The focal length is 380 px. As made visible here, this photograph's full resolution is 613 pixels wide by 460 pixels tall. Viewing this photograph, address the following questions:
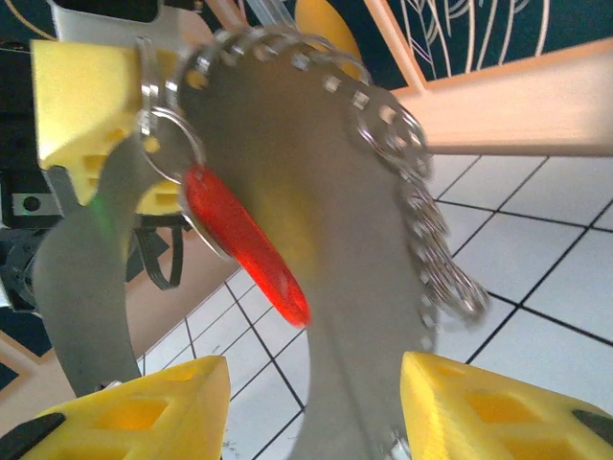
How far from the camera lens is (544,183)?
0.414m

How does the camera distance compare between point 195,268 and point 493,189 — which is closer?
point 493,189

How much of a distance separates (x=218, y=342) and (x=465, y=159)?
45.9 centimetres

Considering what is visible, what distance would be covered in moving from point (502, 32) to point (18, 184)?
0.466 m

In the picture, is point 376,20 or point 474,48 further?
point 376,20

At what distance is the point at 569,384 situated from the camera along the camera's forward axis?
25.3 centimetres

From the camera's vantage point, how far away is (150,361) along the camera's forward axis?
66.8 centimetres

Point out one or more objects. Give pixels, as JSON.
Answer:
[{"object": "keyring", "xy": [421, 230]}]

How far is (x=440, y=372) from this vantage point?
3.05 inches

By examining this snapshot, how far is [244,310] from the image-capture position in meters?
0.604

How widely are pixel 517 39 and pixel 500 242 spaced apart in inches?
8.68

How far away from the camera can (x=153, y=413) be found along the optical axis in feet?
0.233

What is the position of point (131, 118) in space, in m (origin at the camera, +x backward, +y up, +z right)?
(-0.090, 0.028, -0.042)

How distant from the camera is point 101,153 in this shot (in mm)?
100

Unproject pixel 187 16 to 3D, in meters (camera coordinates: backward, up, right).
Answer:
(-0.173, 0.100, -0.055)

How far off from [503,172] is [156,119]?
1.580 feet

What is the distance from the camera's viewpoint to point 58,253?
0.344ft

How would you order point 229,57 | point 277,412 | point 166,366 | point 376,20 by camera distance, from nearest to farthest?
point 229,57 → point 277,412 → point 376,20 → point 166,366
